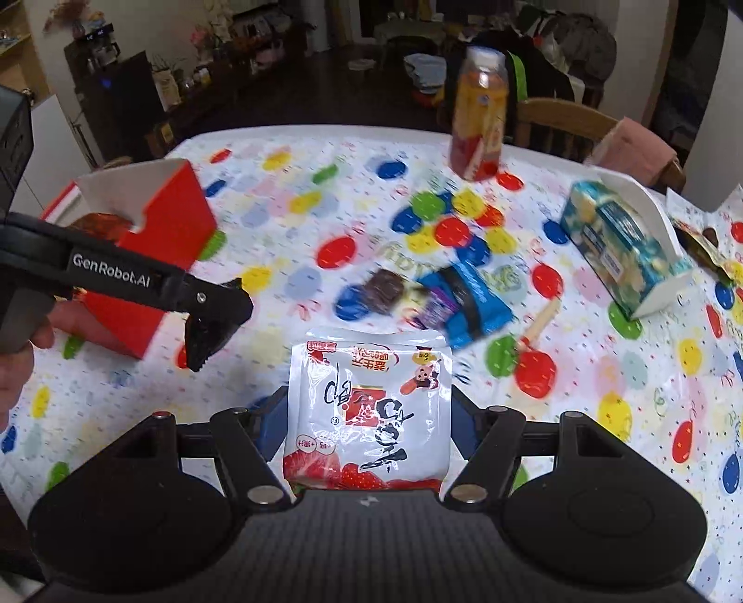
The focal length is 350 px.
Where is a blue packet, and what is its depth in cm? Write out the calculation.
Position in the image: (483, 312)
Opposite edges: (449, 266), (484, 335)
Size in pixels = √((484 − 449)² + (335 − 266)²) = 77 px
Physical size ≈ 7.0 cm
Depth = focal length × physical size / size in pixels = 350 × 7.0 / 77 = 31.8 cm
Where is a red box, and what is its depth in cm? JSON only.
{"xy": [161, 195], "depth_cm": 30.9}
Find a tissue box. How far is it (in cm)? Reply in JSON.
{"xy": [620, 229], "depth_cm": 28.2}
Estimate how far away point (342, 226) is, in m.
0.404
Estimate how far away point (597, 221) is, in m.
0.312
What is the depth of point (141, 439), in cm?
6.9
